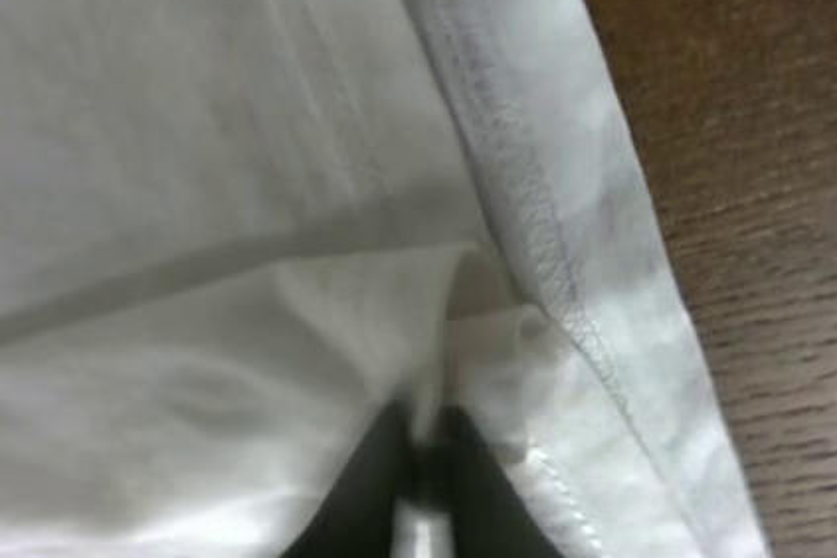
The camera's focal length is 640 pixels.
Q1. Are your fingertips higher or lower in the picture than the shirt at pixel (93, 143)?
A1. lower

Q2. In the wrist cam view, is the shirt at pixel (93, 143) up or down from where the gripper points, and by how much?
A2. up by 0.033 metres

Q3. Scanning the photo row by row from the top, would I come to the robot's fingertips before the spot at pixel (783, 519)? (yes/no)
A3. yes

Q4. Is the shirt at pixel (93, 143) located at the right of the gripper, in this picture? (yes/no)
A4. no

